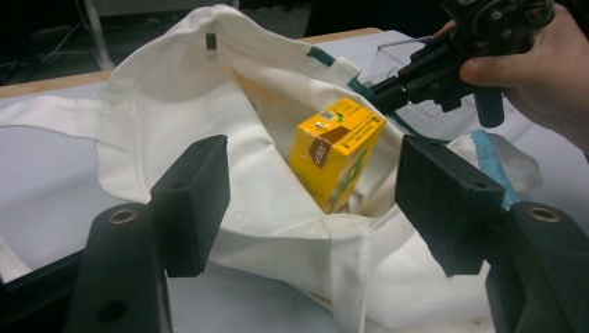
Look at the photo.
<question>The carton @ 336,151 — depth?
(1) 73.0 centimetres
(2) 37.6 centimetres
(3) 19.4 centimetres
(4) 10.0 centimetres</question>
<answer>(3)</answer>
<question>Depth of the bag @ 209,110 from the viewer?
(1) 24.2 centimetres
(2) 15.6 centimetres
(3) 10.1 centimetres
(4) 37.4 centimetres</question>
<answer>(1)</answer>
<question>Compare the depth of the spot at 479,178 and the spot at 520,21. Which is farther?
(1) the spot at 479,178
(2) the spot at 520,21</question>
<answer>(2)</answer>
